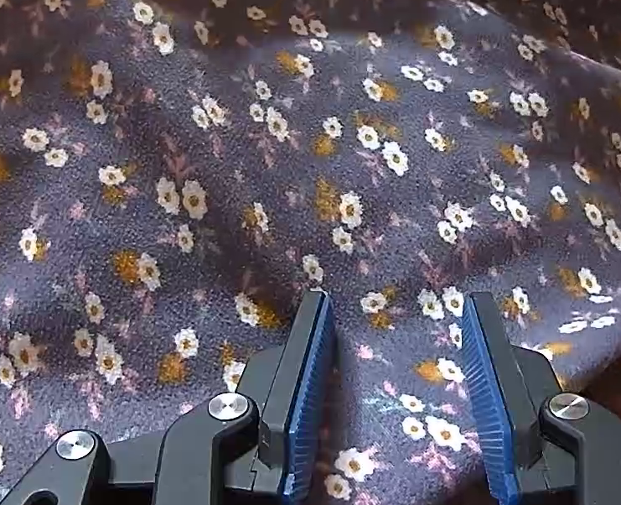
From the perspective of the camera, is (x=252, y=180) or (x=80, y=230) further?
(x=252, y=180)

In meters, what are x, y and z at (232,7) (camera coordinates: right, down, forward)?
(-0.027, -0.075, 0.148)

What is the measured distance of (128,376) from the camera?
103 millimetres

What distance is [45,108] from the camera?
11.8 centimetres

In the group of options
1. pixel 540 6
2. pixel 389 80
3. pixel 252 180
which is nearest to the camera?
pixel 252 180

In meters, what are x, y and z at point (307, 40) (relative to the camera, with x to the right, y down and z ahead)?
(-0.002, -0.067, 0.154)

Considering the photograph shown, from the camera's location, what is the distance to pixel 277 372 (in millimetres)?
95

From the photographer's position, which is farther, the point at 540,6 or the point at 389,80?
the point at 540,6

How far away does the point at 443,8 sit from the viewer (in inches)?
6.75

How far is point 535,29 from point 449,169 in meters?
0.086

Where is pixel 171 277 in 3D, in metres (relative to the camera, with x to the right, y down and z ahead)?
(-0.032, 0.006, 0.115)

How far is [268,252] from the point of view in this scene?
125 mm

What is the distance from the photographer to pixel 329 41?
15.7 cm

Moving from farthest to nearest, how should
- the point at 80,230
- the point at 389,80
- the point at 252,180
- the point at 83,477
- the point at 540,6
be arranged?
the point at 540,6 > the point at 389,80 > the point at 252,180 > the point at 80,230 > the point at 83,477

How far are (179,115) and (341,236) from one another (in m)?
0.052

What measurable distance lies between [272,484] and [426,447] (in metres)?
0.046

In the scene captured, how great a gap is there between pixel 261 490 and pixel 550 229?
0.376 ft

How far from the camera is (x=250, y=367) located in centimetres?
9.8

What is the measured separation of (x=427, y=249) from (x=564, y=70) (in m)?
0.095

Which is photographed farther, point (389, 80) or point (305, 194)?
point (389, 80)

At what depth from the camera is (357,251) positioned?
133 mm

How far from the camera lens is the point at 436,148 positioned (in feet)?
0.489

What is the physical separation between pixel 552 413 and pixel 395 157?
0.090 meters
